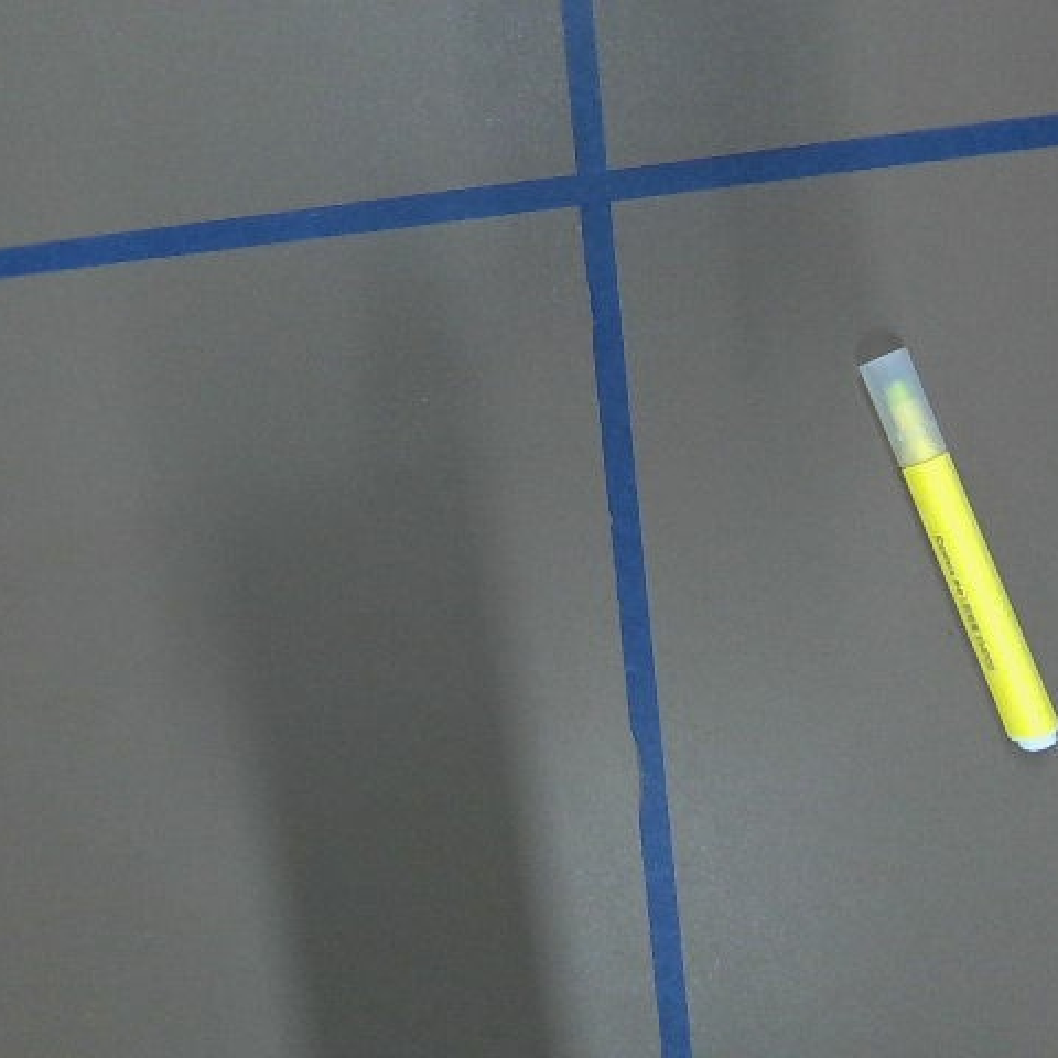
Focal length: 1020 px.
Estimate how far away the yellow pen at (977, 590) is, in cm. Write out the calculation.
Real size ≈ 13.5 cm
Opposite edges: (882, 355), (1042, 750)
Size in pixels = sqrt((1042 - 882)^2 + (750 - 355)^2) = 426 px
Depth = focal length * real size / size in pixels = 1020 * 13.5 / 426 = 32.3 cm
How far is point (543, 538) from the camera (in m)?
0.341
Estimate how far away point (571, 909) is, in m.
0.347
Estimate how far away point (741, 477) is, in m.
0.335
